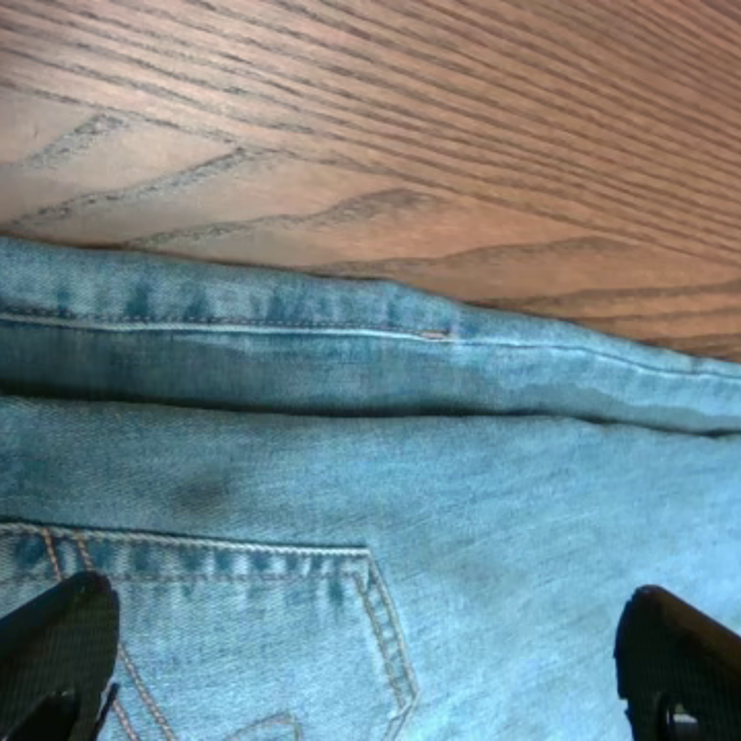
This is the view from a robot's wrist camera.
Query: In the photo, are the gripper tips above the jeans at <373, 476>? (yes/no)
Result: no
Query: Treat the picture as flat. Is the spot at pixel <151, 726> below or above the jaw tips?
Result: below
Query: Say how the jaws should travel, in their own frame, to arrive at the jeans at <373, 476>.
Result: 0.1cm right, then 4.8cm down, then 10.2cm forward
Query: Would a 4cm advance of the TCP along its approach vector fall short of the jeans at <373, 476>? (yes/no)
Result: yes
